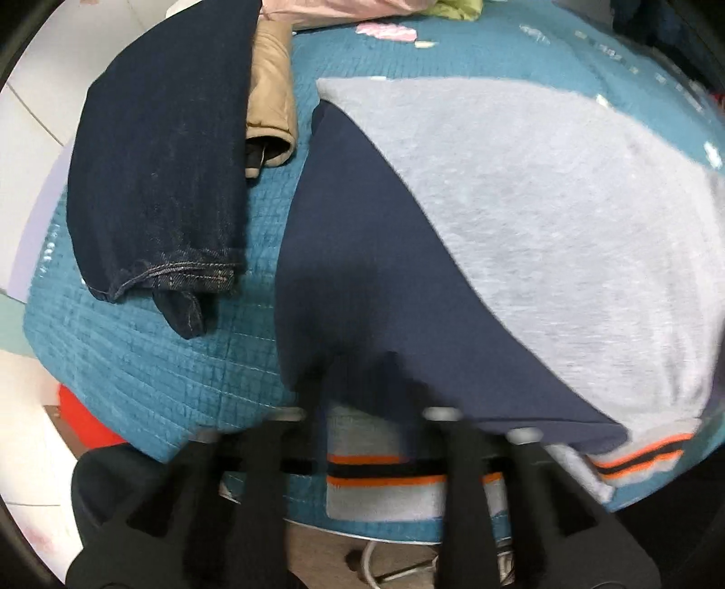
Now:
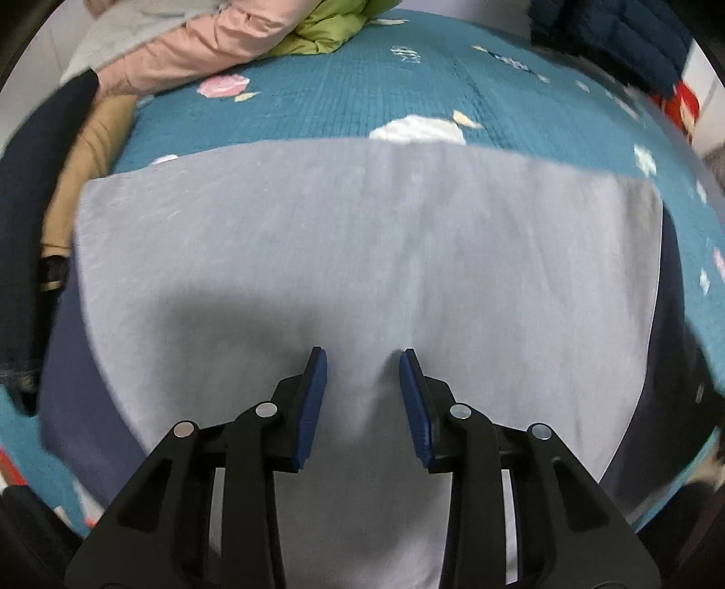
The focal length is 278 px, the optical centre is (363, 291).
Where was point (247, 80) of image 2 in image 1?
[413, 31]
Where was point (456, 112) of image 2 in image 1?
[598, 95]
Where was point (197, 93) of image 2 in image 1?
[359, 33]
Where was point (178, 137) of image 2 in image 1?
[373, 63]
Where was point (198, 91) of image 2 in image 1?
[359, 32]
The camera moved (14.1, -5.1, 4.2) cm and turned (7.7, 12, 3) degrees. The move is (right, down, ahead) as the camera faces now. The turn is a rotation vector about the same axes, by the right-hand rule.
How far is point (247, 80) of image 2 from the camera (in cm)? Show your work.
In image 1: (413, 31)
Lens distortion: too large to triangulate
Depth by eye: about 25.6 cm
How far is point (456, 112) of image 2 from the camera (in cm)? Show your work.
In image 1: (598, 95)
Lens distortion: too large to triangulate
Depth by eye: about 22.3 cm
